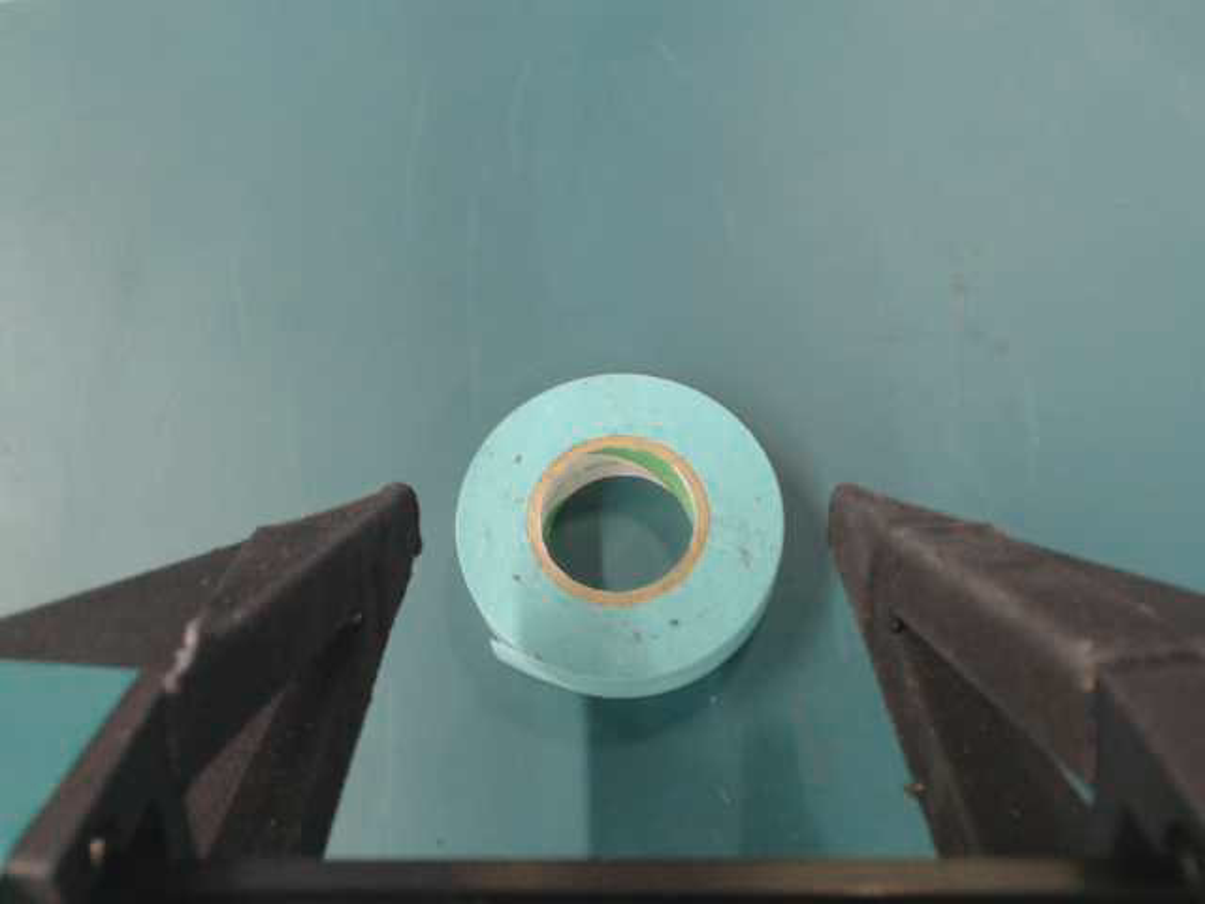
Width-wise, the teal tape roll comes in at 5.2 cm.
